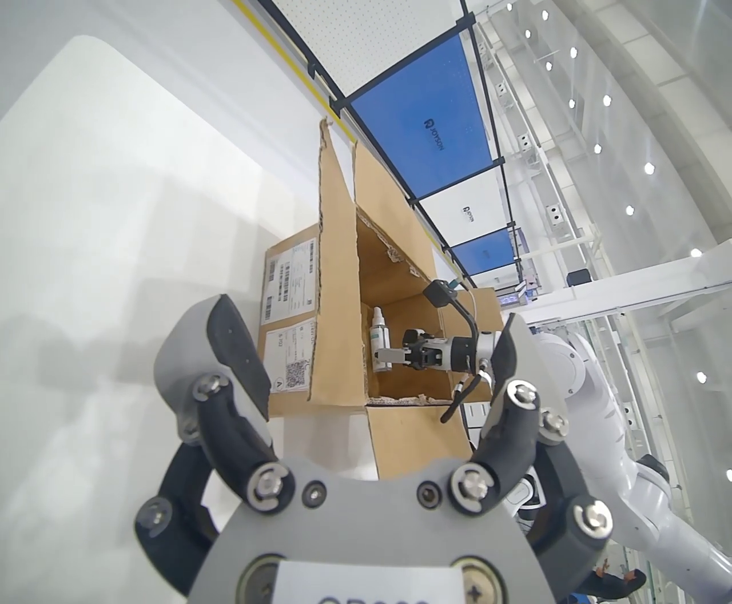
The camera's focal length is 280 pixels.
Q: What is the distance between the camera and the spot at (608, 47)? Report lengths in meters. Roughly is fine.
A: 4.19 m.
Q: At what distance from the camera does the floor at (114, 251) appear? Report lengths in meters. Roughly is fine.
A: 0.24 m.
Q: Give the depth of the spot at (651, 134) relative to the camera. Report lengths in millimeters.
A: 4198 mm.
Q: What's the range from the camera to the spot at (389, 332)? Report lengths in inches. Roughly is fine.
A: 24 in.
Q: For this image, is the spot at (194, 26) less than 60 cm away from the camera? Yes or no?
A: No.
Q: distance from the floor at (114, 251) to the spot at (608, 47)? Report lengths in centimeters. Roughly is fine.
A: 740 cm.
